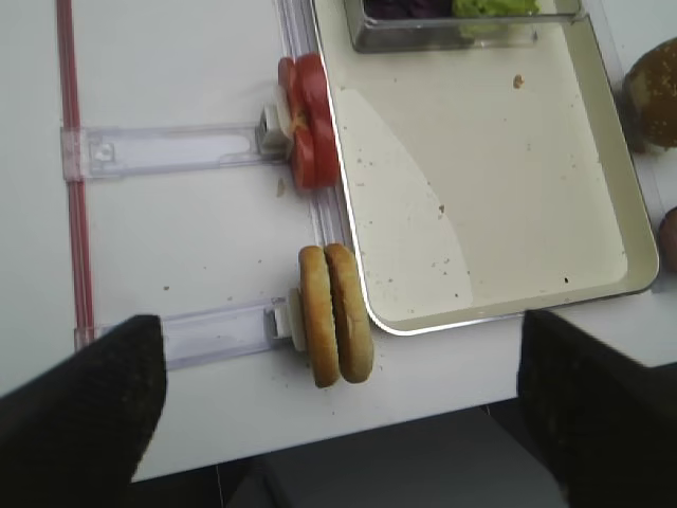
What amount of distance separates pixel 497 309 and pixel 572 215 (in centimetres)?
11.6

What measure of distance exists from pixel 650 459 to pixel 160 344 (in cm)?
9.3

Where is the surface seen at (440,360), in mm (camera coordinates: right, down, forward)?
(76, 99, 391)

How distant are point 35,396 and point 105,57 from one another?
360 millimetres

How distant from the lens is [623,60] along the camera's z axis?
48.7 centimetres

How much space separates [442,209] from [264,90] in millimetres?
168

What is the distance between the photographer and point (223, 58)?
0.403m

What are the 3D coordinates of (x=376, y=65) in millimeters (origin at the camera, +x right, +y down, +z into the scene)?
(30, -136, 431)

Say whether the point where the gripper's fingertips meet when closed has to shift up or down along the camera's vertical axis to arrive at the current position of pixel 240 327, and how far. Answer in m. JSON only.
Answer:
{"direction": "down", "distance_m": 0.040}

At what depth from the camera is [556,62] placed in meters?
0.473

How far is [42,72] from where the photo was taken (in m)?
0.370

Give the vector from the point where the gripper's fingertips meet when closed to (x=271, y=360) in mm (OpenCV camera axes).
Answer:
(-49, 63, 241)

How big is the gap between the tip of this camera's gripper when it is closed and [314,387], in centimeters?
25.9

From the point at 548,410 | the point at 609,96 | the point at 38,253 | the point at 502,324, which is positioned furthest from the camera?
the point at 609,96

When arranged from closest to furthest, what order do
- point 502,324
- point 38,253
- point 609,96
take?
point 38,253, point 502,324, point 609,96

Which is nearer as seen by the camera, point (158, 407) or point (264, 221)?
point (158, 407)

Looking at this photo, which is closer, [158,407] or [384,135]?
[158,407]

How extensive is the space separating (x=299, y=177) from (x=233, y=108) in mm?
89

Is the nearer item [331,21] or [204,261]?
[204,261]

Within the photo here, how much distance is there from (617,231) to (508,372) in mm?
160

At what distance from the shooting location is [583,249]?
0.436 metres

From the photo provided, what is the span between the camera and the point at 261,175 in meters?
0.389

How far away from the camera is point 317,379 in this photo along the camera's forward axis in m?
0.298

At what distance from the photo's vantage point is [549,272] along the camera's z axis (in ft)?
1.392

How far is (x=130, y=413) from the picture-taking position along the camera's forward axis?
0.332ft

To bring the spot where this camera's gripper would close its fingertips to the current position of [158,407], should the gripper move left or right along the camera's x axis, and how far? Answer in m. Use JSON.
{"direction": "left", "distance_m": 0.041}

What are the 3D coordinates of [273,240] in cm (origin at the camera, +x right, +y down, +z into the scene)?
(-4.9, 0.8, 38.0)
